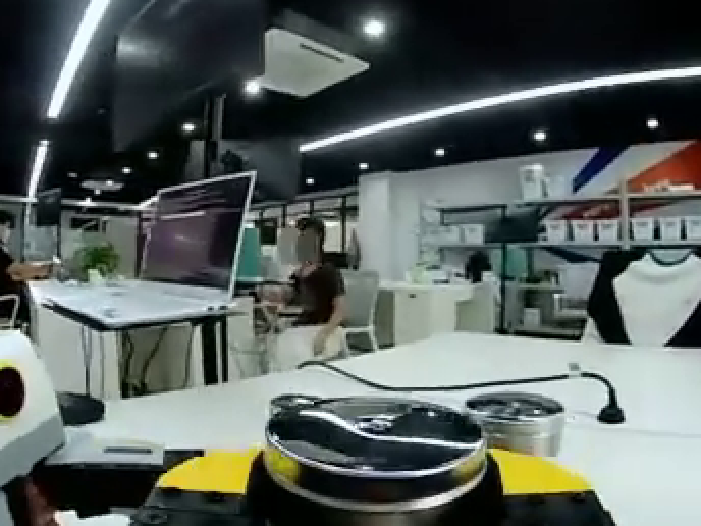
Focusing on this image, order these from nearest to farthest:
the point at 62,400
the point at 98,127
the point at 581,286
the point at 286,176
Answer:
the point at 62,400 → the point at 286,176 → the point at 581,286 → the point at 98,127

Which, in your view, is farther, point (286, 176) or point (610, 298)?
point (286, 176)

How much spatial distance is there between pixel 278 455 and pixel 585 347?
1044mm

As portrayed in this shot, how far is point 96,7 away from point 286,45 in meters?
1.427

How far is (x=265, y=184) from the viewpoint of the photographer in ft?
6.923

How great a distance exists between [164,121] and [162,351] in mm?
1727

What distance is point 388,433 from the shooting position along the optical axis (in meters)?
0.098

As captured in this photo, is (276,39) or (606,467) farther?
(276,39)

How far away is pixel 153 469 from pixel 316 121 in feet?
17.911

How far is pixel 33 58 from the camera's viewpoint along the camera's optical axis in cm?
298.9

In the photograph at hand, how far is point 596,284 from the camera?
3.779ft

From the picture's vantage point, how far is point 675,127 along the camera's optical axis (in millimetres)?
3930

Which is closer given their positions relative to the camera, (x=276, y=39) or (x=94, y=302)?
(x=94, y=302)

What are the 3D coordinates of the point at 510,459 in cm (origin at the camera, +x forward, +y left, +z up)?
(9.6, -4.0, -5.0)

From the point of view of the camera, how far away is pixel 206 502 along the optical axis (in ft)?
0.245

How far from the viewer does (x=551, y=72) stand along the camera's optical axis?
3710 mm

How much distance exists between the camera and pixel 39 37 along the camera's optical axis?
8.886 feet

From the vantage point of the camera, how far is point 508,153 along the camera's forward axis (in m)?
5.449

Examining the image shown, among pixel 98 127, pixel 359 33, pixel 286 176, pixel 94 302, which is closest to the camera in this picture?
pixel 94 302

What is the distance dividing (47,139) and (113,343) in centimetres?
495.1

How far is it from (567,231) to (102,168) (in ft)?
21.641

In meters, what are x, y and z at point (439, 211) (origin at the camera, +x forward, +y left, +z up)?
(5.899, -1.235, 0.729)

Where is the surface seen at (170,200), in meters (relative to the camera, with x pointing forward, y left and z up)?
(0.919, 0.414, 0.141)
